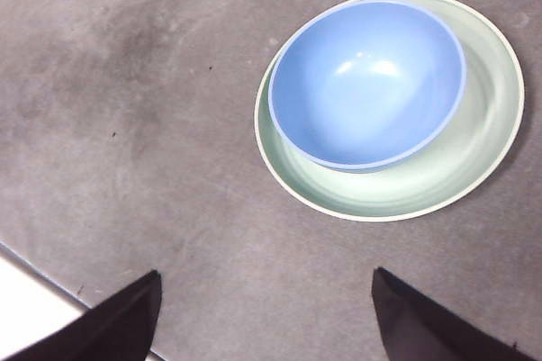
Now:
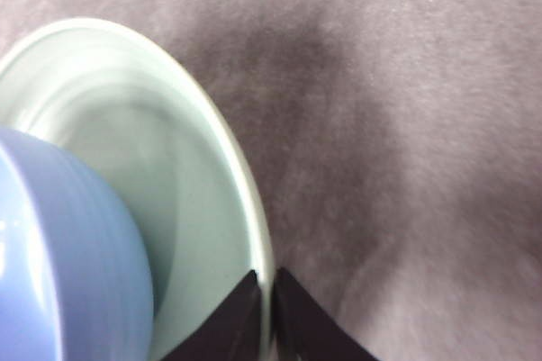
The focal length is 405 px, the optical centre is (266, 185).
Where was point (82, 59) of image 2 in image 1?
out of view
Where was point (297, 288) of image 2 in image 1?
on the gripper
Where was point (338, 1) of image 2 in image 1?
out of view
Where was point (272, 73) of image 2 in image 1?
out of view
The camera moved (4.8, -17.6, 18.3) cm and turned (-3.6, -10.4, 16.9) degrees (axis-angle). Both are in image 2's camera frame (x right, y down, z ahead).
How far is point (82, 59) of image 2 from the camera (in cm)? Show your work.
Same point in image 1: out of view, so can't triangulate
Estimated depth ≈ 16.7 cm
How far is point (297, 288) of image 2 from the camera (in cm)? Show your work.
Same point in image 1: it moves with the camera, so can't triangulate
Estimated depth ≈ 10.7 cm
